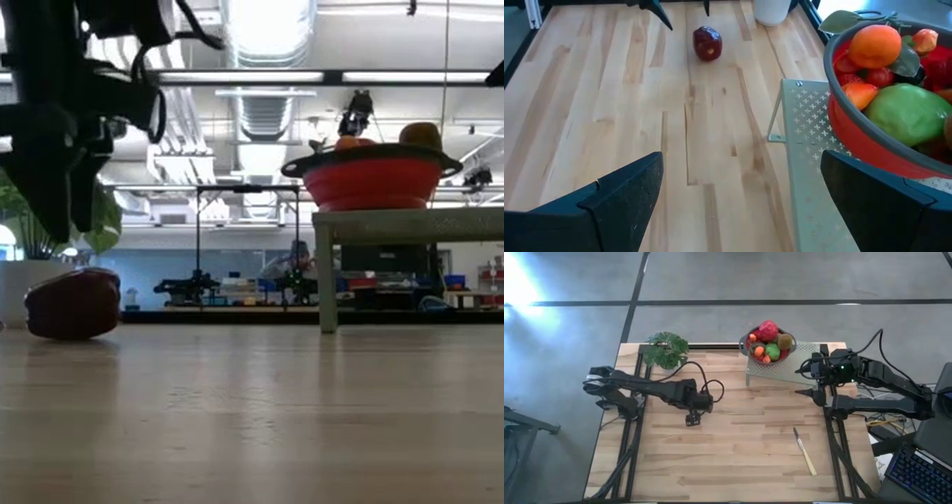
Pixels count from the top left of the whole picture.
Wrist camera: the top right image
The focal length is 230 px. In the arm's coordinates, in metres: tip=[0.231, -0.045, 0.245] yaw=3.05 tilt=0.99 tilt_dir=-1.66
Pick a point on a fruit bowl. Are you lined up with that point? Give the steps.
Fruit bowl: at (868, 150)
Spot straight below the gripper: (734, 247)
Error right in the picture ≈ 0.123 m
Error up in the picture ≈ 0.058 m
Picture right, in the arm's axes = (cos(yaw), sin(yaw)) = (cos(3.05), sin(3.05)) = (-0.996, 0.091)
Picture up, in the arm's axes = (-sin(yaw), cos(yaw)) = (-0.091, -0.996)
Move = error right * picture right + error up * picture up = 0.123 * (-0.996, 0.091) + 0.058 * (-0.091, -0.996) = (-0.128, -0.047) m
Goal = tip + move = (0.231, -0.045) + (-0.128, -0.047) = (0.103, -0.092) m
Distance to move = sqrt((-0.128)^2 + (-0.047)^2) = 0.136 m
Lined up (within 0.02 m)? 0.136 >= 0.02, so no
